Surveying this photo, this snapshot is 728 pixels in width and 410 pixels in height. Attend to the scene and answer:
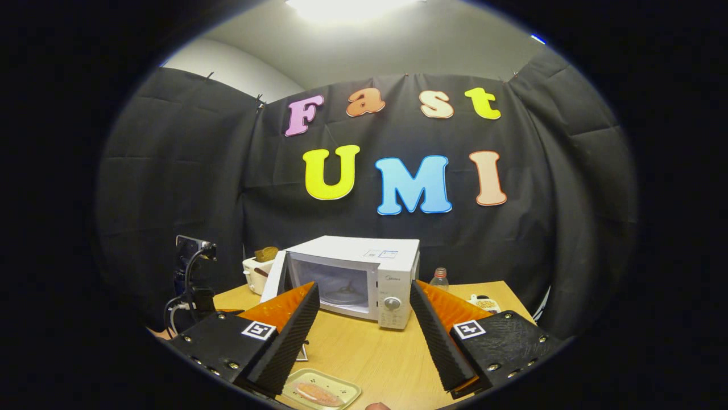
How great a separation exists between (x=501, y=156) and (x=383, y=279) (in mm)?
860

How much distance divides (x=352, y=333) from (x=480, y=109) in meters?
1.30

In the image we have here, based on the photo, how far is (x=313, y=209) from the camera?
3.280 feet

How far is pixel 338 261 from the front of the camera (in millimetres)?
485

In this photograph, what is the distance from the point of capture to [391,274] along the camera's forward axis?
408mm

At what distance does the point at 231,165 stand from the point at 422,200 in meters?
1.26

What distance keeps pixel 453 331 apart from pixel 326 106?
1326 mm

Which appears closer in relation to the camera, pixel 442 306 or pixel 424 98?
pixel 442 306

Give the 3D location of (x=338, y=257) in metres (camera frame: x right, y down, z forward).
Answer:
(-0.071, 0.152, 0.495)

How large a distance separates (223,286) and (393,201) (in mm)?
1258

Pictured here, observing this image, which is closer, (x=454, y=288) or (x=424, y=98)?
(x=454, y=288)

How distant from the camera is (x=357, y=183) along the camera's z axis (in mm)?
935

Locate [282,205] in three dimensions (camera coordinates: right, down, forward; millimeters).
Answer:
(-485, -24, 1017)

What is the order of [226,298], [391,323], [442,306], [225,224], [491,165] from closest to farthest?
[442,306] → [391,323] → [226,298] → [491,165] → [225,224]

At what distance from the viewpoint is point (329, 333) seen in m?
0.42

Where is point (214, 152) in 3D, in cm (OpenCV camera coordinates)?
(-109.9, -47.6, 94.7)

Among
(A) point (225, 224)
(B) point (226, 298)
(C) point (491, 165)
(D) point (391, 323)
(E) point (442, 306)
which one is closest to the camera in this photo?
(E) point (442, 306)

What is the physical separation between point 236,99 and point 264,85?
2.506ft

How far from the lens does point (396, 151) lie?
880 mm

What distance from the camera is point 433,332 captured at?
8.0 centimetres

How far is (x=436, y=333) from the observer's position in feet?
0.25

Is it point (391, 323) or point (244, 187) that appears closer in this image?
point (391, 323)

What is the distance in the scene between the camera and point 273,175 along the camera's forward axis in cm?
107.3
